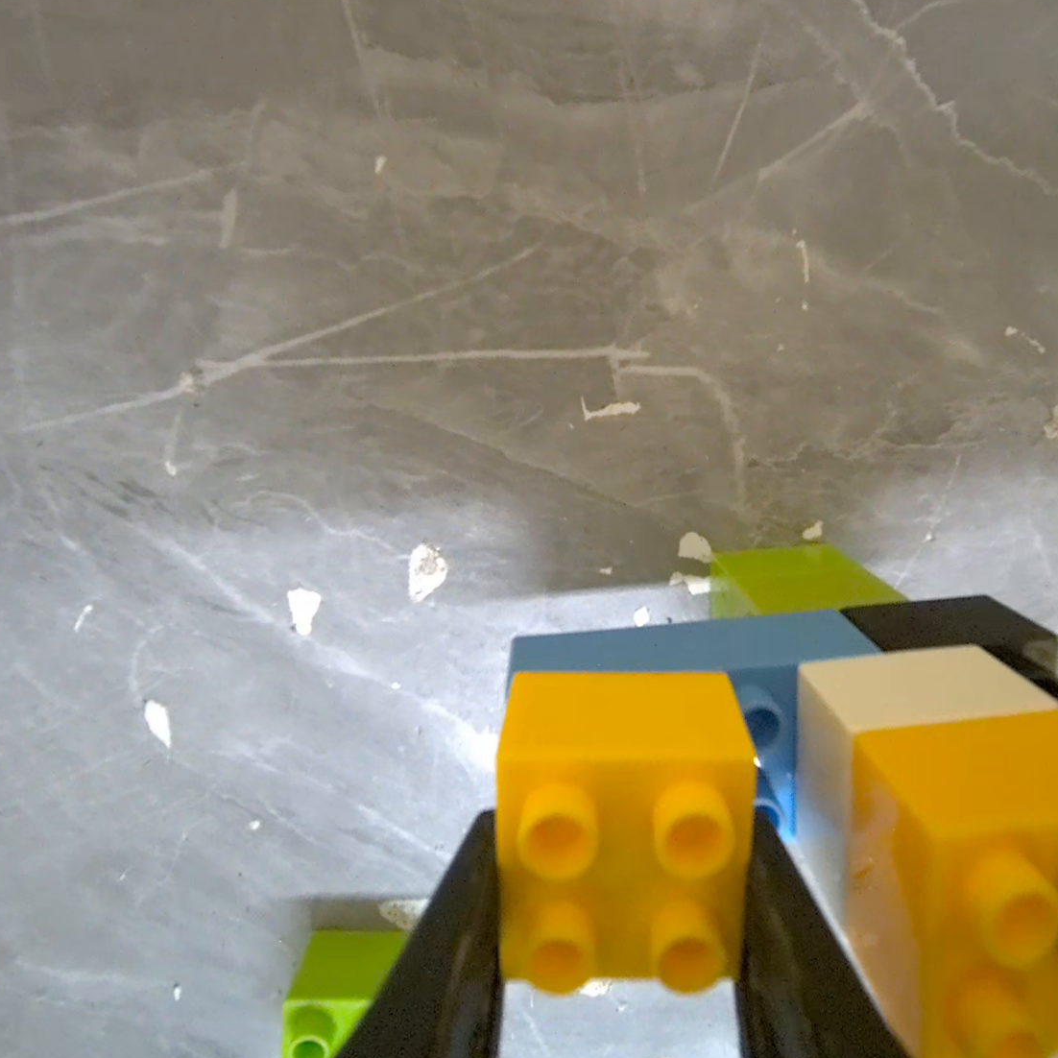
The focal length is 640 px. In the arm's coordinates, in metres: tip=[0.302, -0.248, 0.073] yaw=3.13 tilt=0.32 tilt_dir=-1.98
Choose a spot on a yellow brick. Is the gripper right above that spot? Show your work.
Yellow brick: at (620, 723)
Where the gripper would land: (610, 848)
Gap right in the image ≈ 0.002 m
Gap up in the image ≈ 0.022 m
Image right, in the arm's axes = (cos(yaw), sin(yaw)) = (cos(3.13), sin(3.13)) = (-1.000, 0.012)
Image up, in the arm's axes = (-sin(yaw), cos(yaw)) = (-0.012, -1.000)
Move = gap right × image right + gap up × image up = 0.002 × (-1.000, 0.012) + 0.022 × (-0.012, -1.000) = (-0.002, -0.022) m
Goal = tip + move = (0.302, -0.248) + (-0.002, -0.022) = (0.300, -0.270) m
Distance to move = √((-0.002)² + (-0.022)²) = 0.022 m
Lined up (within 0.02 m)? 0.022 ≥ 0.02, so no
